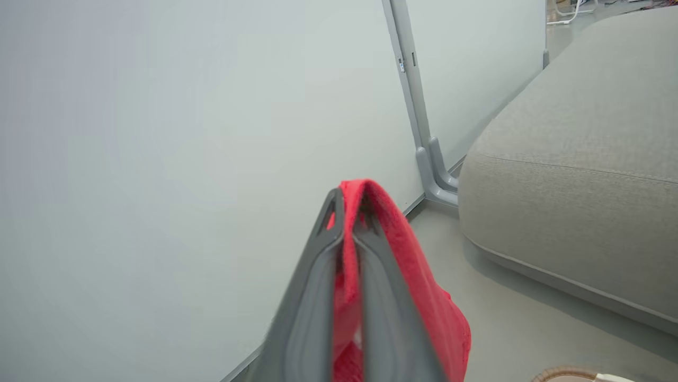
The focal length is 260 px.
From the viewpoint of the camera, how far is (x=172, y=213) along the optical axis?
0.433m

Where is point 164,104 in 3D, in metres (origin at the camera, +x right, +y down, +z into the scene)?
(-0.271, -0.122, 0.393)

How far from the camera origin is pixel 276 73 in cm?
48.9

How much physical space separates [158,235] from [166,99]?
22.4cm

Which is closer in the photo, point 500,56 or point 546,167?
point 546,167

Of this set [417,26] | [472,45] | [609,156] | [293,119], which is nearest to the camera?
[609,156]

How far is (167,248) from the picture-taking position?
1.442 ft

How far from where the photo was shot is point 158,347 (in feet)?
1.513

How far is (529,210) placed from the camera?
0.435 m

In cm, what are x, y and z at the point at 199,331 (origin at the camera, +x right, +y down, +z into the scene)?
(-27.8, 29.8, 50.3)

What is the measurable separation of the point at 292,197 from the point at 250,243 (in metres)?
0.129

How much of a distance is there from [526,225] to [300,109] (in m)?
0.481

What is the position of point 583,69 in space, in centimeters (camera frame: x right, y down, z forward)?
(56.3, -25.9, 56.3)

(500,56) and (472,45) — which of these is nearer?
(472,45)

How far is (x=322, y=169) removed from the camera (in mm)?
599

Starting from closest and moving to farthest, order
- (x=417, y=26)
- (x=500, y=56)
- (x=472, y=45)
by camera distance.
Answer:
(x=417, y=26) < (x=472, y=45) < (x=500, y=56)

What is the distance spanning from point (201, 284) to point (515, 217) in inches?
23.66

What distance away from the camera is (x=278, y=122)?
513 mm

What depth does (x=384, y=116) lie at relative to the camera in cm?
68.1

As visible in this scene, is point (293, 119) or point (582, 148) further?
point (293, 119)

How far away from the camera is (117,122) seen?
36.2 centimetres

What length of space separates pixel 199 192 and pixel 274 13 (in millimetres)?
349

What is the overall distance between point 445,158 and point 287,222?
60.3 centimetres
